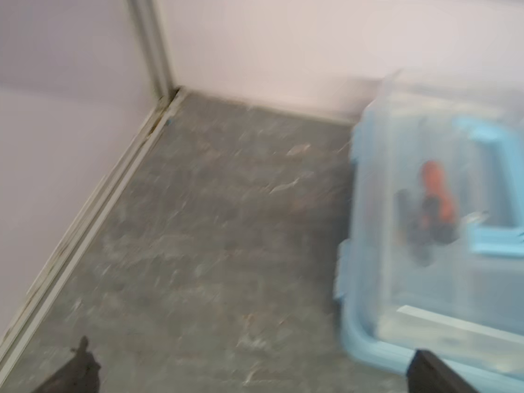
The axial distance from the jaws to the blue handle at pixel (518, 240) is 6.5 inches.
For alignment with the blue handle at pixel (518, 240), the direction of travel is right.
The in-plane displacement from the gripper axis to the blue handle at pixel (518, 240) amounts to 9.5 inches to the right and 2.8 inches down.
